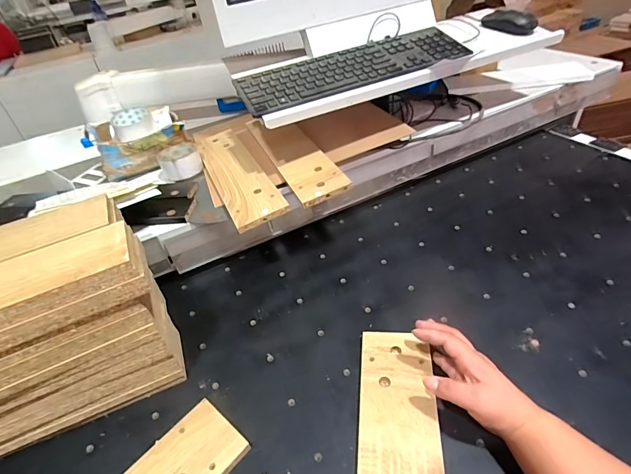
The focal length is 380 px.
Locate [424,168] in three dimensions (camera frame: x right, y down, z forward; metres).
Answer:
(0.233, -0.146, 0.815)

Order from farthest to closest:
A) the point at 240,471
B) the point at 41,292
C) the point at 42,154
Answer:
the point at 42,154 → the point at 240,471 → the point at 41,292

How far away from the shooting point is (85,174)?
0.806 m

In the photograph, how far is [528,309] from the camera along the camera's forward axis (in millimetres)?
548

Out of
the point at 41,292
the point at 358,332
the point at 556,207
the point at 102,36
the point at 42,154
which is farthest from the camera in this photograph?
the point at 102,36

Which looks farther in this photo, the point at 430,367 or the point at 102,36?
the point at 102,36

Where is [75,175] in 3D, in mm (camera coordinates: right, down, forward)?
(-515, -131, 805)

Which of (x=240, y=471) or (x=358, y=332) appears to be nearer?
(x=240, y=471)

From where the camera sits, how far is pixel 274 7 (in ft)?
2.298

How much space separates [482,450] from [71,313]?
1.540 feet

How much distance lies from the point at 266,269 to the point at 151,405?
0.279 meters

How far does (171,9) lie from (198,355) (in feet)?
7.824

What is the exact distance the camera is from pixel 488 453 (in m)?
0.413

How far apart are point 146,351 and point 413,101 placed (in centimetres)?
75.2

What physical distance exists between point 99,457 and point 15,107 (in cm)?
196.6

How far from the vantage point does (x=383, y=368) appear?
19.47 inches

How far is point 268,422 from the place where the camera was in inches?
18.42

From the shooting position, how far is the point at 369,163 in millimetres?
754

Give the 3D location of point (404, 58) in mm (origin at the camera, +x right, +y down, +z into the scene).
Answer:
(163, -326, 696)

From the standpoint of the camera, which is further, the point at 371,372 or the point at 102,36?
the point at 102,36

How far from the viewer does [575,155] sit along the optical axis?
0.849m

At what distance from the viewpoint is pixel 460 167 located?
2.879ft

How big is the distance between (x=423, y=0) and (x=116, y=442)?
947 millimetres
